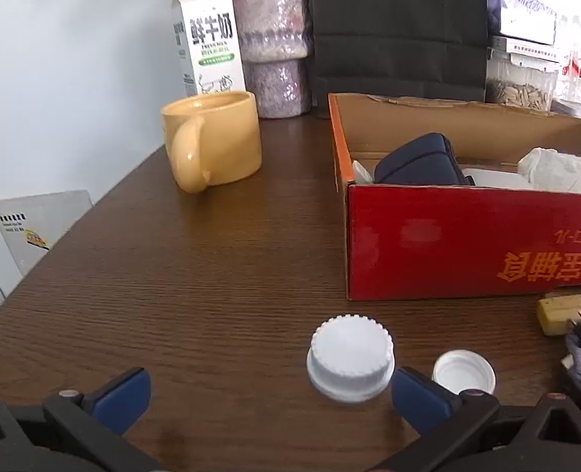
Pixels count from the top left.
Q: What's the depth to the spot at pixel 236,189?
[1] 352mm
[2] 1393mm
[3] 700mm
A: [1]
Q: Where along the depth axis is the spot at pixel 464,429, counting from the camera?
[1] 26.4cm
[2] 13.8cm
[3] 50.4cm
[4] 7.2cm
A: [4]
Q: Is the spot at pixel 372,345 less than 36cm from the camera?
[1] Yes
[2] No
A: [1]
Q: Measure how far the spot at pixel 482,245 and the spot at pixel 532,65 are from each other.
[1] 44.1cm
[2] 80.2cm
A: [1]
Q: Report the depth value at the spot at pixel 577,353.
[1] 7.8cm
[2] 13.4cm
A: [2]
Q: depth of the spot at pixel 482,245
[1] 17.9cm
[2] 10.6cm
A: [1]
